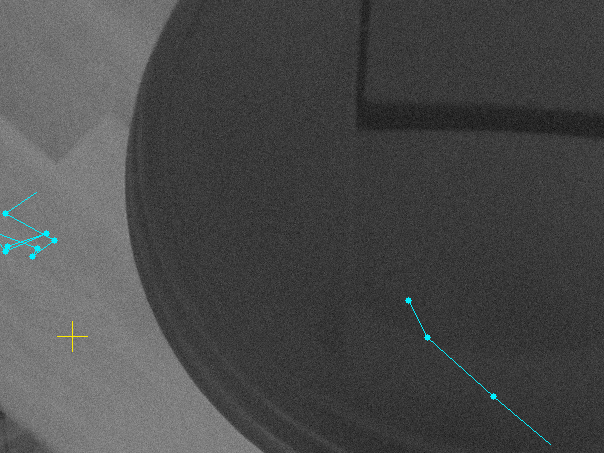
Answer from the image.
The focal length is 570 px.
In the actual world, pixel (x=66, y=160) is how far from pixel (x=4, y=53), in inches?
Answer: 3.1
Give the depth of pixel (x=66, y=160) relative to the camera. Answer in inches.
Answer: 14.8
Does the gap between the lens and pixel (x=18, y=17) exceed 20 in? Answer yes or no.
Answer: no
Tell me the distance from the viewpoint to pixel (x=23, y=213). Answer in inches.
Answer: 14.7
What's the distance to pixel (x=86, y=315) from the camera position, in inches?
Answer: 14.9
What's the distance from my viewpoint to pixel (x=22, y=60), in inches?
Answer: 14.7
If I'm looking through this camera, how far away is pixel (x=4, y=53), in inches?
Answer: 14.7
